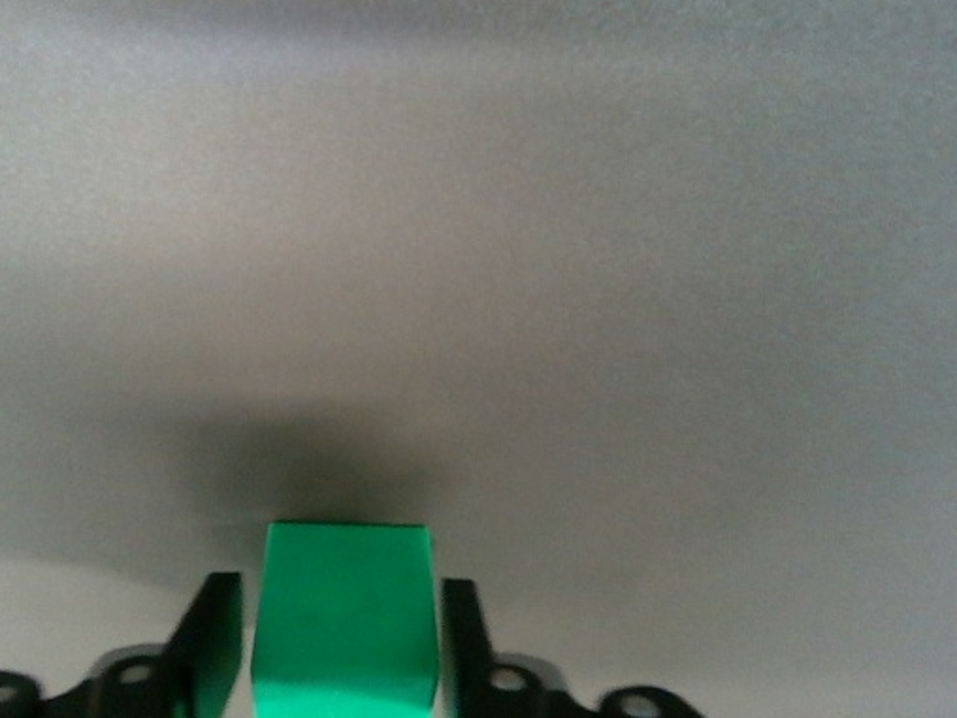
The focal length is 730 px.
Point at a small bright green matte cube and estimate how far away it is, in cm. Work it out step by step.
Position in the image: (347, 622)
Edges: (255, 640), (436, 644)
Size in the image = sqrt((436 - 255)^2 + (644 - 640)^2) = 181 px
True size ≈ 3.2 cm
Distance = focal length * true size / size in the image = 730 * 3.2 / 181 = 12.9 cm
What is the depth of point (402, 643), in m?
0.126
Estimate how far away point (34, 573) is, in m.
0.153
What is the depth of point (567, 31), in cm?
9.2
